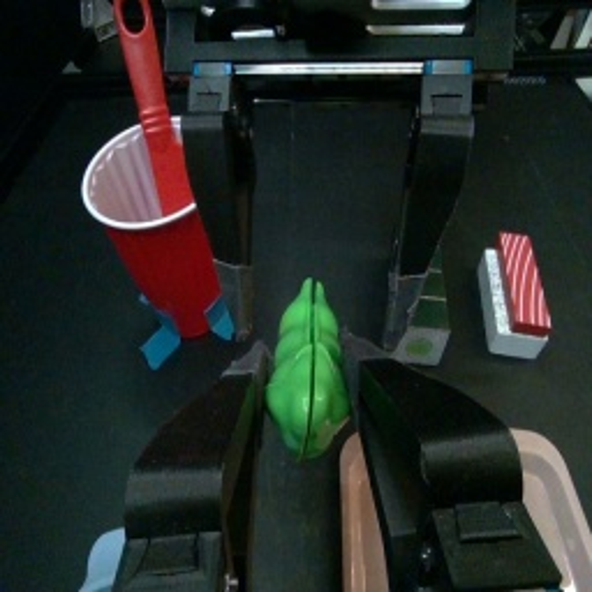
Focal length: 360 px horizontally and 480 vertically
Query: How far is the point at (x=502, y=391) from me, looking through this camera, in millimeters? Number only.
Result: 287
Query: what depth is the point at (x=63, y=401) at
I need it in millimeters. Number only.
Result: 299
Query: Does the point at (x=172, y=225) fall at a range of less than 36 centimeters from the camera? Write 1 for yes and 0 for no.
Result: 1
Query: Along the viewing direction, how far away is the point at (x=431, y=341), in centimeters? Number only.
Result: 27.5
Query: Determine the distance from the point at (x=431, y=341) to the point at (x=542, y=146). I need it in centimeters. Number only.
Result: 30.8
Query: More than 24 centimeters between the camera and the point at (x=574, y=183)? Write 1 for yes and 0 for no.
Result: 1
